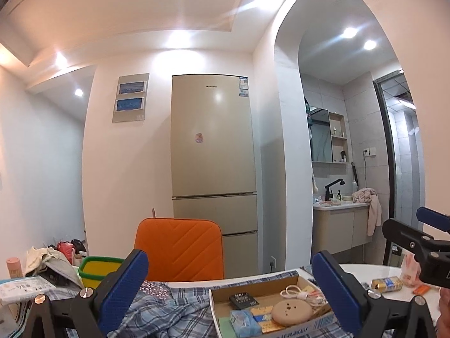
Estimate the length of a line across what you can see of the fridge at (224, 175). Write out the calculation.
Actual size ~ 51.7 cm
Endpoints: (172, 177), (255, 174)
Size in pixels = sqrt((255 - 172)**2 + (177 - 174)**2) = 83 px
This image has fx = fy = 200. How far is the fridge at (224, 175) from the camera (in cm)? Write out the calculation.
Depth = focal length * actual size / size in pixels = 200 * 51.7 / 83 = 124.6 cm
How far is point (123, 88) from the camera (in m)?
1.479
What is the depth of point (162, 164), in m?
1.590
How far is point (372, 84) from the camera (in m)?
1.506
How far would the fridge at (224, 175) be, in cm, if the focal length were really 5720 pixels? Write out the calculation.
Depth = focal length * actual size / size in pixels = 5720 * 51.7 / 83 = 3562.9 cm
